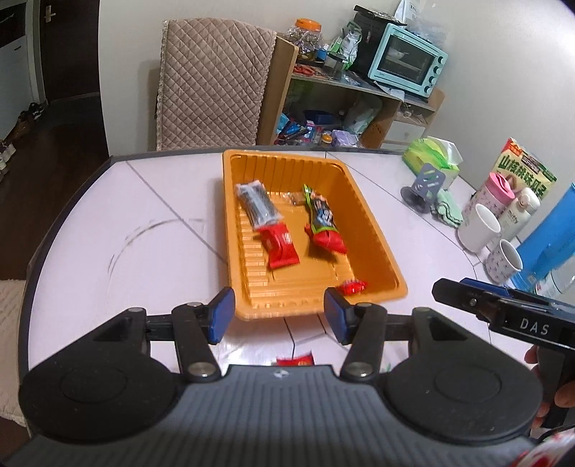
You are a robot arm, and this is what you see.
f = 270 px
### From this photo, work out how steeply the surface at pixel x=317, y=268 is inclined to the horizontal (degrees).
0

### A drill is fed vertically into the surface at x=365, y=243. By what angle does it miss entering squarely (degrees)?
77

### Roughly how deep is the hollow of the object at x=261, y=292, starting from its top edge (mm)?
65

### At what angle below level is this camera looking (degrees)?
47

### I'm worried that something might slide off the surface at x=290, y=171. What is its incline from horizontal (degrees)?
76

